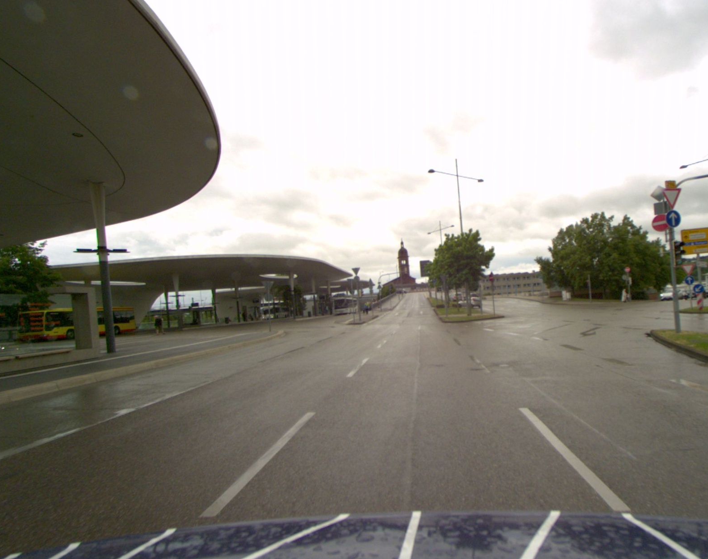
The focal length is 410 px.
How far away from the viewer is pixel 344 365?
11.6 m

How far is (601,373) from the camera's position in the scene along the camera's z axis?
804 cm

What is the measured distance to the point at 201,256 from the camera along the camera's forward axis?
45.8 m

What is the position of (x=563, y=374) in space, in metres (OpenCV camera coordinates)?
(4.59, 2.06, 8.22)

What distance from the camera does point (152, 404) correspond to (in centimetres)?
809

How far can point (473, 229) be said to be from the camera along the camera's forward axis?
31813 millimetres

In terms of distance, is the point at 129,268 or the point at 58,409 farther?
the point at 129,268

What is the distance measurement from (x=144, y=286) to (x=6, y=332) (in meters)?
23.2

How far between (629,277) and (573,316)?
3041 cm

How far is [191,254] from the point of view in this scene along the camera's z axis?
46.0m

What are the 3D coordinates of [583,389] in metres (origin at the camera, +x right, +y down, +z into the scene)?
(4.17, 2.00, 6.77)

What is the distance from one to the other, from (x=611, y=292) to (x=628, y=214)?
12812mm

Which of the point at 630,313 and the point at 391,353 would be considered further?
the point at 630,313

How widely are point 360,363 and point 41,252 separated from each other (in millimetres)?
44502

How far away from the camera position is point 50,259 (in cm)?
4482

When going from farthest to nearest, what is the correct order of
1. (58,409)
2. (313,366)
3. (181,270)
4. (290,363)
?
(181,270)
(290,363)
(313,366)
(58,409)

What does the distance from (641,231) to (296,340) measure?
5902cm

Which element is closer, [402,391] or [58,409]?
[402,391]

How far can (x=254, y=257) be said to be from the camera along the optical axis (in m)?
47.6

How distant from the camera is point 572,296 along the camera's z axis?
2102 inches

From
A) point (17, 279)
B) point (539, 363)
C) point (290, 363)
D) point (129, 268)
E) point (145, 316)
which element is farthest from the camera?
point (145, 316)

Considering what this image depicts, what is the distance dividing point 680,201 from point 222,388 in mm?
14907

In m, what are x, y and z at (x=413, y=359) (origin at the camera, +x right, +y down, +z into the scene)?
(1.86, 2.41, 12.10)
